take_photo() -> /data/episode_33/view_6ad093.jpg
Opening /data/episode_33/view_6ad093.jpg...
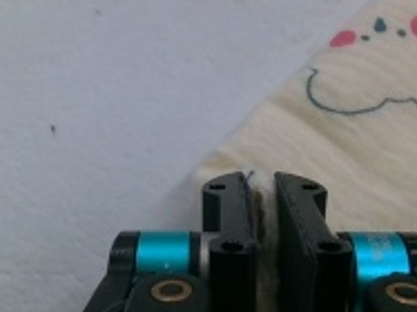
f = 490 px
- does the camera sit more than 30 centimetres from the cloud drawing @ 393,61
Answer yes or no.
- No.
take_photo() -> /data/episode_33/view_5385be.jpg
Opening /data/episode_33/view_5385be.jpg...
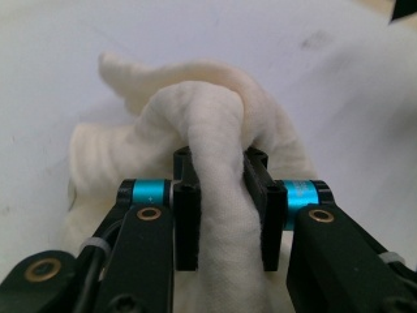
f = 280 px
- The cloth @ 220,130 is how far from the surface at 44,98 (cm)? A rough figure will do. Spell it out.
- Nineteen centimetres.
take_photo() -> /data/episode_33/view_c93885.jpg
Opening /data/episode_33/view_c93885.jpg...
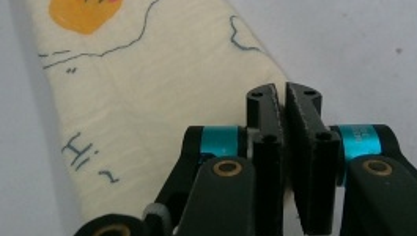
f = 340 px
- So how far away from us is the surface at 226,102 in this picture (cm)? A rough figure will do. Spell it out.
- Twelve centimetres.
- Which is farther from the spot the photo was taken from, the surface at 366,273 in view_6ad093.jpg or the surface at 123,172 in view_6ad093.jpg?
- The surface at 123,172 in view_6ad093.jpg.
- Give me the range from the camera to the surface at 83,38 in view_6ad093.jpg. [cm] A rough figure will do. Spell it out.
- Fifteen centimetres.
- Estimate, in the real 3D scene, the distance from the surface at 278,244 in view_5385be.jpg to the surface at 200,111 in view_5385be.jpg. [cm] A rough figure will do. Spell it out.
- Five centimetres.
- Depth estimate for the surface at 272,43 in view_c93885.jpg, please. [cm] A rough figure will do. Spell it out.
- Fourteen centimetres.
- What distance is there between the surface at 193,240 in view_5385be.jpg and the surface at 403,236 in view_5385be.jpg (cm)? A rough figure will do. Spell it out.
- Nineteen centimetres.
